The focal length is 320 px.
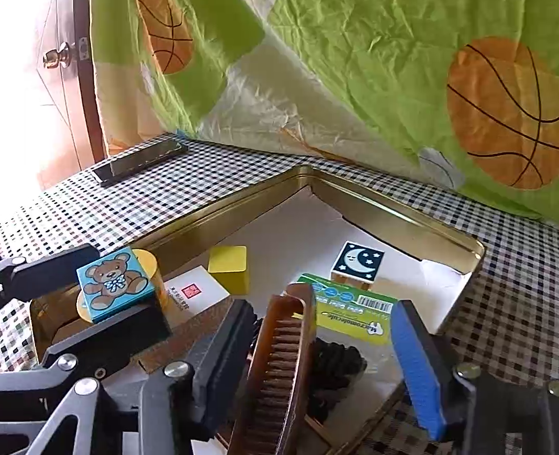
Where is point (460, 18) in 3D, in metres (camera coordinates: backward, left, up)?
(-0.230, -0.171, 0.208)

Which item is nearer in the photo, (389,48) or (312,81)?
(389,48)

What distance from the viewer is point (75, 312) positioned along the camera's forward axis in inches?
8.04

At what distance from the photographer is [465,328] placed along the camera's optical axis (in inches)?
8.08

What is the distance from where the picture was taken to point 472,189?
33.4 centimetres

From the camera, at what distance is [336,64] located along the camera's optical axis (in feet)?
1.113

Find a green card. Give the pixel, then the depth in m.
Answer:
(353, 313), 0.185 m

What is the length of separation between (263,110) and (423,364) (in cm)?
41.8

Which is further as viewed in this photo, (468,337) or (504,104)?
(504,104)

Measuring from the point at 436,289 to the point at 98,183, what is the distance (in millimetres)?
461

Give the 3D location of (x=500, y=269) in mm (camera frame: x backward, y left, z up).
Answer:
(-253, -209, -41)

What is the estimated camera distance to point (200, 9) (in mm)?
389

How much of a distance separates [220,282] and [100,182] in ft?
1.017

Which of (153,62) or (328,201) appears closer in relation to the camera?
(328,201)

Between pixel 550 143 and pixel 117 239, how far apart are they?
468mm

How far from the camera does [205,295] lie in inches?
7.99

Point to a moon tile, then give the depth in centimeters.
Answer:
[358, 263], 22.0 centimeters

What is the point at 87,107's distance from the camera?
0.617 meters

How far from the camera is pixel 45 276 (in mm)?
129
